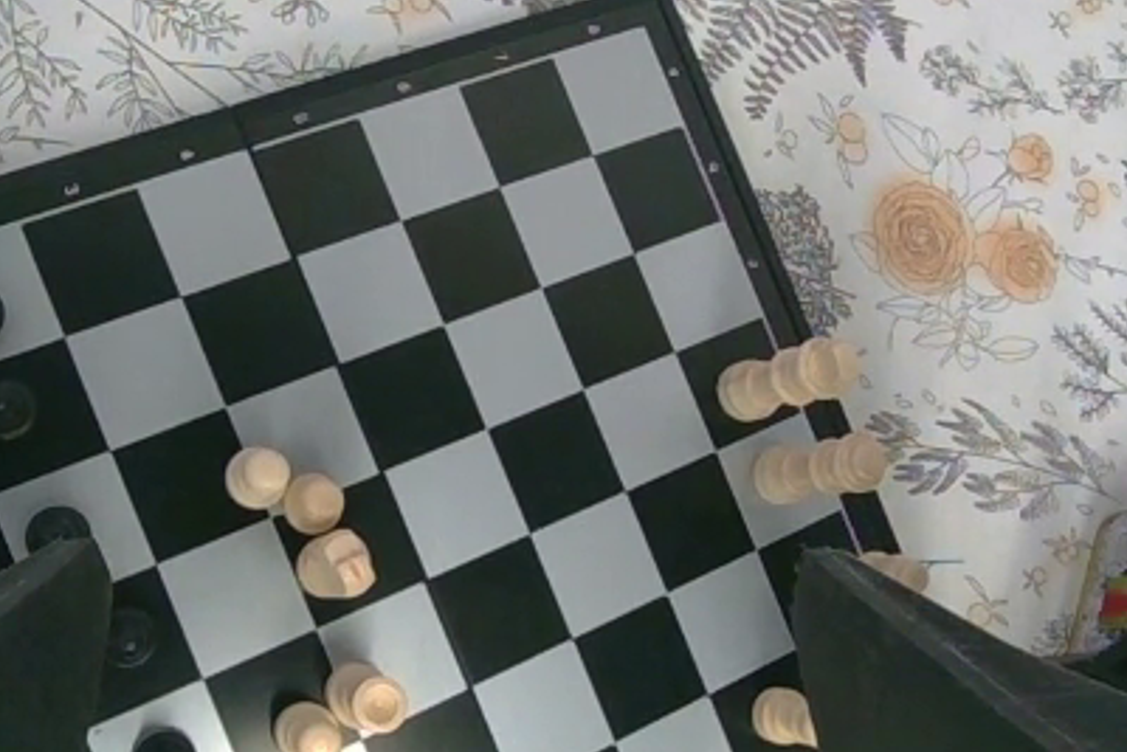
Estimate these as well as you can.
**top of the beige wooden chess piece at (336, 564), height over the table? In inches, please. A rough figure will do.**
About 2 in.

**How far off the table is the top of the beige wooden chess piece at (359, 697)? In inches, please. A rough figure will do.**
About 2 in.

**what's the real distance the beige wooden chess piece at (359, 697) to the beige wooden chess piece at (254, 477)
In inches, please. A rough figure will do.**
About 2 in.

